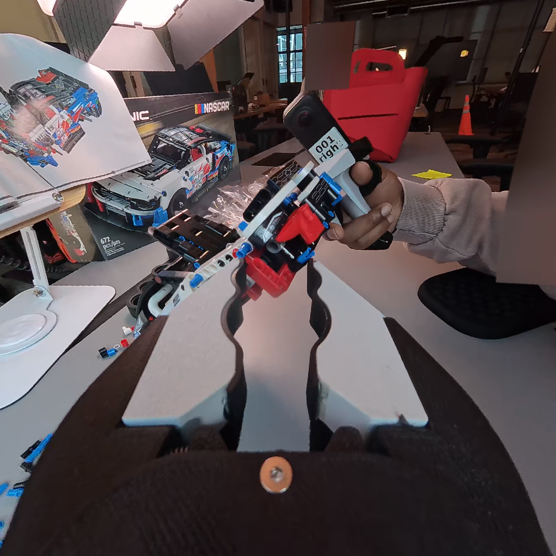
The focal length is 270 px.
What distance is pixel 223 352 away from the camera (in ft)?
0.261

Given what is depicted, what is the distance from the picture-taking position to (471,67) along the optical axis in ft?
16.410

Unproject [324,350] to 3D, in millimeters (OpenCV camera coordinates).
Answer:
(14, 22, 80)

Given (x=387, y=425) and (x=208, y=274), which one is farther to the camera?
(x=208, y=274)

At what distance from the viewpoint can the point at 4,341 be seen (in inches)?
14.03

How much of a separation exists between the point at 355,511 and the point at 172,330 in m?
0.067

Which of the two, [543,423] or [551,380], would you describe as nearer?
[543,423]

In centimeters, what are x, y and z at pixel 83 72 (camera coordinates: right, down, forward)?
(-29.5, -31.1, 42.7)

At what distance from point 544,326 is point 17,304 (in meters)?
0.763

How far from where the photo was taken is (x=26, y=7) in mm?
3045

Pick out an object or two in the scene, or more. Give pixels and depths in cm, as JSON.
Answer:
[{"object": "table", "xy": [496, 383], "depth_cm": 29.0}]

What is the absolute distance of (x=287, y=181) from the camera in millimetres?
174

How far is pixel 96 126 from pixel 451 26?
7.167 metres

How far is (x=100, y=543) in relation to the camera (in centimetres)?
4.1

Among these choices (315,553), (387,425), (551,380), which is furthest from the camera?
(551,380)

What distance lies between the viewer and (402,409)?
0.064 m

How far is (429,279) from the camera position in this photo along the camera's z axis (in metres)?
0.422

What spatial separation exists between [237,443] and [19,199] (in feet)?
1.195
